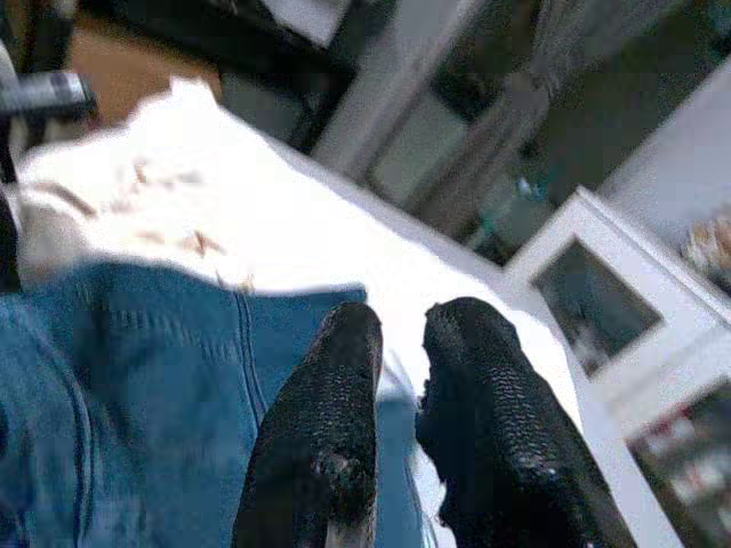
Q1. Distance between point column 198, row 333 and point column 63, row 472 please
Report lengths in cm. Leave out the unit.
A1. 10.3

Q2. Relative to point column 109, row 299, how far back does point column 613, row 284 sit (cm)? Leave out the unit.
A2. 68.1

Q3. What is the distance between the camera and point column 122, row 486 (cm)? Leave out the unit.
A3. 22.5

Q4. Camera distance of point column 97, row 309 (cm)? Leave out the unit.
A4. 26.1

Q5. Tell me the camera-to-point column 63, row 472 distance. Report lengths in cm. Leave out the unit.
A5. 21.4

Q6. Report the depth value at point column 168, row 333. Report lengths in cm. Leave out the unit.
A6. 28.2

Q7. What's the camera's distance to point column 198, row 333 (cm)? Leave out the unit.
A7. 29.5

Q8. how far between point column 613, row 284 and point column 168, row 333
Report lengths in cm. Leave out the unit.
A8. 92.2

